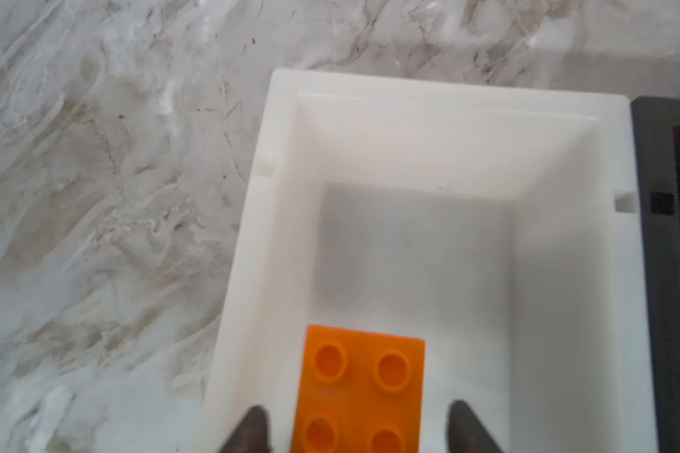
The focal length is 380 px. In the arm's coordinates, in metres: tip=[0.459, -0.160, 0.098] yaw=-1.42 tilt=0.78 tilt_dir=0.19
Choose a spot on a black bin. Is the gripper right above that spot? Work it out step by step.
Black bin: pixel (656, 267)
Spot straight below the gripper: (353, 433)
Error right in the picture ≈ 0.087 m
Error up in the picture ≈ 0.038 m
Picture right, in the arm's axes = (cos(yaw), sin(yaw)) = (cos(-1.42), sin(-1.42)) = (0.150, -0.989)
Picture up, in the arm's axes = (-sin(yaw), cos(yaw)) = (0.989, 0.150)
Move = error right × picture right + error up × picture up = 0.087 × (0.150, -0.989) + 0.038 × (0.989, 0.150) = (0.051, -0.080) m
New position = tip + move = (0.459, -0.160) + (0.051, -0.080) = (0.510, -0.240) m
Length of the move = √(0.051² + (-0.080)²) = 0.095 m
Lined up (within 0.02 m)? 0.095 ≥ 0.02, so no
